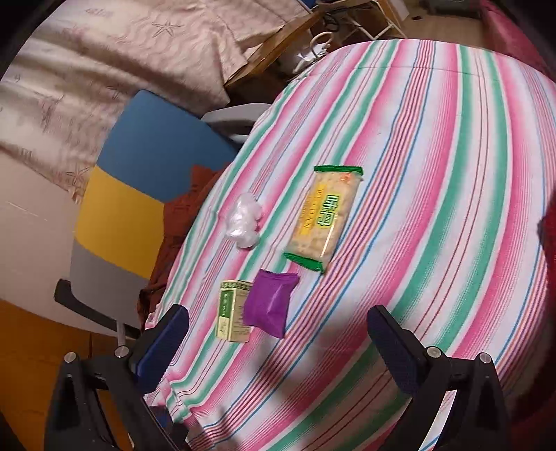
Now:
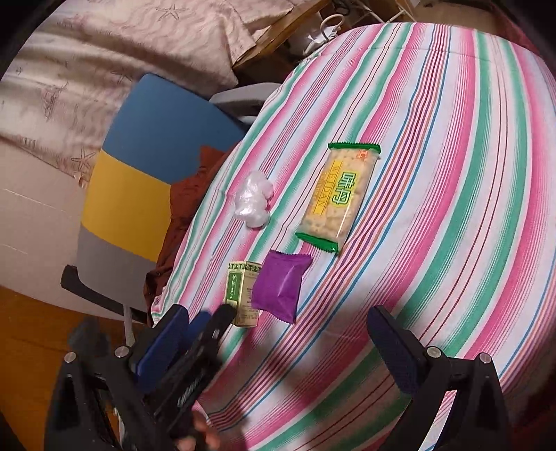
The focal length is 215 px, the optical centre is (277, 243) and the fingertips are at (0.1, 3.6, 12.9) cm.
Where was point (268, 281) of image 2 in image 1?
[258, 299]
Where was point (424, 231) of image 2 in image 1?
[404, 248]
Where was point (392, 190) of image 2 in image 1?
[374, 211]
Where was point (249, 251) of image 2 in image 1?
[240, 271]
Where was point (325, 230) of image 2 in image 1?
[310, 250]
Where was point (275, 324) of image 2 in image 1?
[266, 339]
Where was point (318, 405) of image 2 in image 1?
[309, 414]
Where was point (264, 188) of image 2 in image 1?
[253, 210]
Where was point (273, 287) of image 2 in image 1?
[263, 305]
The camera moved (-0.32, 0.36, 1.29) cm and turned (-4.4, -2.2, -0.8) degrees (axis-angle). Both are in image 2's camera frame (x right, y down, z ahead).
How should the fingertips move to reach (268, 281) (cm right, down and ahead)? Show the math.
Match in image 1: (258, 299)
Lens distortion: small
Without the rotation = (258, 299) rotated by (4.4, 2.2, 0.8) degrees = (266, 281)
Disparity in x = 266 - 268 = -2 px, too small to triangulate
Depth by eye ≈ 20.6 cm
Right of the camera ≈ -0.9 cm
Down from the camera ≈ 3.8 cm
Offset = (right, down, depth) - fingertips = (-0.9, 3.8, 20.6) - (0.1, 3.6, 12.9) = (-1.0, 0.2, 7.7) cm
Between the fingers? no
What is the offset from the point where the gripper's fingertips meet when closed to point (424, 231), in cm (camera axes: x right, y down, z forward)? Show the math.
Match in image 1: (404, 248)
Lens distortion: too large to triangulate
Depth by eye ≈ 13.6 cm
Right of the camera ≈ 11.3 cm
Down from the camera ≈ -0.9 cm
Offset = (right, down, depth) - fingertips = (11.3, -0.9, 13.6) - (0.1, 3.6, 12.9) = (11.2, -4.5, 0.7) cm
Between the fingers? no
